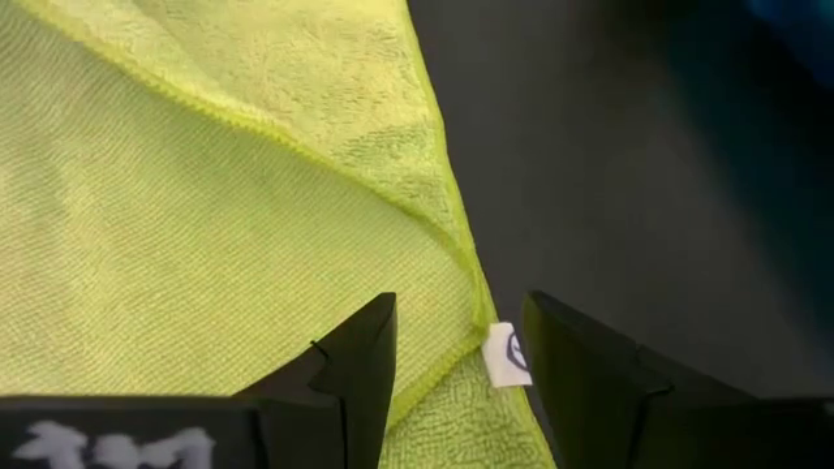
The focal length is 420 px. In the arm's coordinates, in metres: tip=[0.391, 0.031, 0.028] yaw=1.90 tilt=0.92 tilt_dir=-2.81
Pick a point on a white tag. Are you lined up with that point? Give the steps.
White tag: pixel (503, 357)
Where the gripper would land if lowered straight down: (451, 346)
Offset right in the picture ≈ 0.017 m
Offset up in the picture ≈ -0.003 m
Picture right, in the arm's axes = (cos(yaw), sin(yaw)) = (cos(1.90), sin(1.90)) = (-0.323, 0.946)
Picture up, in the arm's axes = (-sin(yaw), cos(yaw)) = (-0.946, -0.323)
Move = offset right · picture right + offset up · picture up = 0.017 · (-0.323, 0.946) + (-0.003) · (-0.946, -0.323) = (-0.003, 0.017) m
Goal = tip + move = (0.391, 0.031) + (-0.003, 0.017) = (0.388, 0.048) m
Distance to move = √((-0.003)² + 0.017²) = 0.017 m
Lined up (within 0.02 m)? 0.017 < 0.02, so yes
